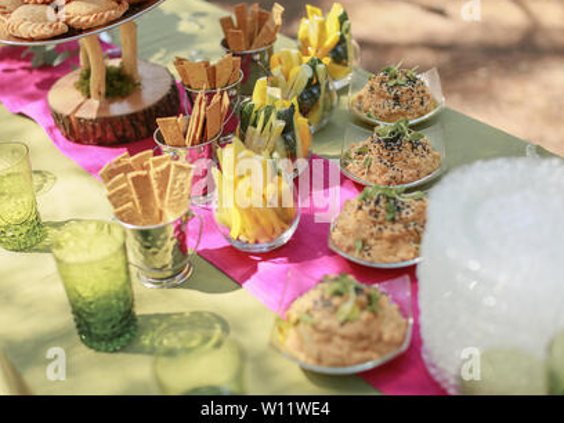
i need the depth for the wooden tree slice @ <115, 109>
Roughly 1391mm.
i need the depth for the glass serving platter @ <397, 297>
Roughly 1064mm.
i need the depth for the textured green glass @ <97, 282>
Roughly 1042mm.
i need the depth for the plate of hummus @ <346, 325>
Roughly 1003mm.
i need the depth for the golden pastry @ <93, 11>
Roughly 1254mm.
